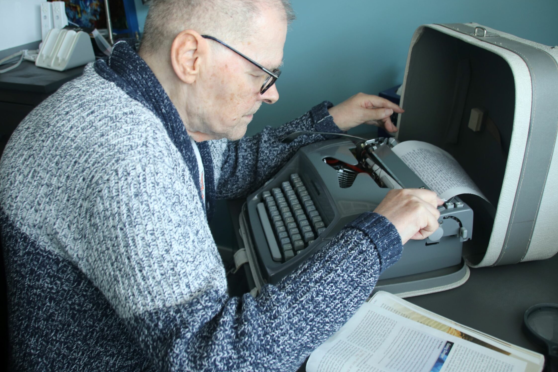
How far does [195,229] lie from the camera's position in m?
0.64

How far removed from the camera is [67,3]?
1.89 meters

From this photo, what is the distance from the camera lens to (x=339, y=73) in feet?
5.00

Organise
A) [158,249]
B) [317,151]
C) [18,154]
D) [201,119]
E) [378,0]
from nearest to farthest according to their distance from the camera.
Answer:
[158,249] < [18,154] < [201,119] < [317,151] < [378,0]

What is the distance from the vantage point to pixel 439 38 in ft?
3.60

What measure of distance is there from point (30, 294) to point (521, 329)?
2.68 ft

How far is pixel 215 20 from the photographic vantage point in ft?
2.39

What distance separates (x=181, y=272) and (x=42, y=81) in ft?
4.01

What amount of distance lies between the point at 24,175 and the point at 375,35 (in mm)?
1171

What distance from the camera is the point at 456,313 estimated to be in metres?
0.78

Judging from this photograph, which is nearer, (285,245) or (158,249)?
(158,249)

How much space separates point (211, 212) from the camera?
3.64 ft

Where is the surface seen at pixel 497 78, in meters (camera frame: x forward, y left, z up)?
(1.00, -0.51, 0.25)

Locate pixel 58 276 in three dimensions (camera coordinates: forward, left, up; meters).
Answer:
(0.67, 0.34, -0.14)

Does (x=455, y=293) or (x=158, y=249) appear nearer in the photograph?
(x=158, y=249)

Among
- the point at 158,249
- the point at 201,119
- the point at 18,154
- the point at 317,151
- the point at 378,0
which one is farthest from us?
the point at 378,0

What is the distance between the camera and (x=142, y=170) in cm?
60

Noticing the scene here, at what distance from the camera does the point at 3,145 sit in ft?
5.41

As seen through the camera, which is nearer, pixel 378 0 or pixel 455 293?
pixel 455 293

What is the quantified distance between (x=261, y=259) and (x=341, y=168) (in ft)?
1.05

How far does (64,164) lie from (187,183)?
0.18 meters

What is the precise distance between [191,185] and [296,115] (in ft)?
3.29

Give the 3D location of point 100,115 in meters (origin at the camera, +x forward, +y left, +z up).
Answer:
(0.66, 0.27, 0.11)
